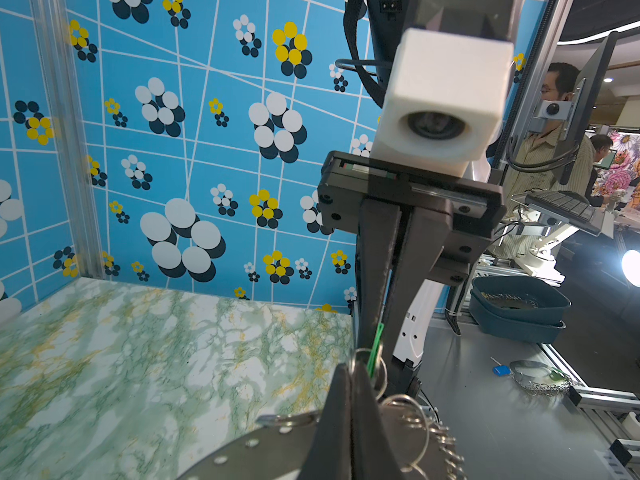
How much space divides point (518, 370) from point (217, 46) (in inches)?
39.61

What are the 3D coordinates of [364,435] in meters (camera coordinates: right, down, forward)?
(0.011, 0.044, 0.066)

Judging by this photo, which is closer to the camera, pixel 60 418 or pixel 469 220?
pixel 469 220

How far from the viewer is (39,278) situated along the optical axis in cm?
67.7

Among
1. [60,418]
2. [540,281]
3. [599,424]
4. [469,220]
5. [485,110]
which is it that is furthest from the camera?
[540,281]

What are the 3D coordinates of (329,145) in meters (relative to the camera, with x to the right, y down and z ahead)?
(0.027, -0.224, 0.660)

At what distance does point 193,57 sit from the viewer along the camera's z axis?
600 millimetres

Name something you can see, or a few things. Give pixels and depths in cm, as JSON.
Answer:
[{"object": "tag", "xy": [375, 349], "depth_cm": 11.6}]

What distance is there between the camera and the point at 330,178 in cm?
13.9

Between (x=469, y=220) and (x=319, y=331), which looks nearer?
(x=469, y=220)

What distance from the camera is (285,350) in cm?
63.2

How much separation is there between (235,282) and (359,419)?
79.0cm

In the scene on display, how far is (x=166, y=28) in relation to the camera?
1.900 feet

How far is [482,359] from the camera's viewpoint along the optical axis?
674 millimetres

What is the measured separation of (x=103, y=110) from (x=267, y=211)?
16.66 inches

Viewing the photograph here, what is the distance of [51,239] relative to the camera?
26.86 inches

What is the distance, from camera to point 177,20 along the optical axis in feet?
1.878
